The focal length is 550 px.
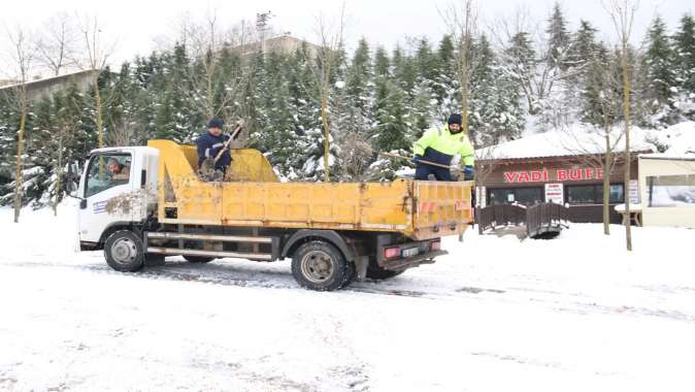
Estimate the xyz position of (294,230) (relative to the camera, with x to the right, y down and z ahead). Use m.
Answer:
(-0.76, 0.49, 7.88)

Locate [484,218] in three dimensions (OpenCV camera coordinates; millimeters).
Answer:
(4493, 729, 18141)

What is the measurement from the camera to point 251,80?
104 feet

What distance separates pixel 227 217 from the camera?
8070 millimetres

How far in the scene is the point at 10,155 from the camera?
4081 cm

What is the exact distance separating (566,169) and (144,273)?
21115 mm

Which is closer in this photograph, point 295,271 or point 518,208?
point 295,271

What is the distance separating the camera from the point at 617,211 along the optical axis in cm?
2428

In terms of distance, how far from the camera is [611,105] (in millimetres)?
14406

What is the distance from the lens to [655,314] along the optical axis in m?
6.45

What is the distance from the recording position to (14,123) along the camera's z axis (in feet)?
138

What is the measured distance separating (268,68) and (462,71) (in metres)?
37.8

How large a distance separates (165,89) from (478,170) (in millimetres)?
33246

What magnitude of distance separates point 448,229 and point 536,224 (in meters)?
10.4

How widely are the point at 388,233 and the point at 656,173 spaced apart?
18883 millimetres

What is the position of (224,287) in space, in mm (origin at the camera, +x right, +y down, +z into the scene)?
(-1736, 1285, 7770)

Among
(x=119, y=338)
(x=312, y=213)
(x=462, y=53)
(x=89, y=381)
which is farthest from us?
(x=462, y=53)

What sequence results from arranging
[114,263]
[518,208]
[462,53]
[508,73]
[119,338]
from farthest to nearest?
[508,73]
[518,208]
[462,53]
[114,263]
[119,338]

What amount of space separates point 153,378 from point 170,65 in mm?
49673

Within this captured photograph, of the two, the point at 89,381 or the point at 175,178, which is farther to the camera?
the point at 175,178

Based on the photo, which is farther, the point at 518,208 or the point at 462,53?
the point at 518,208

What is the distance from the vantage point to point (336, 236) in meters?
7.36

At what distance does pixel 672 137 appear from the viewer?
26484 millimetres
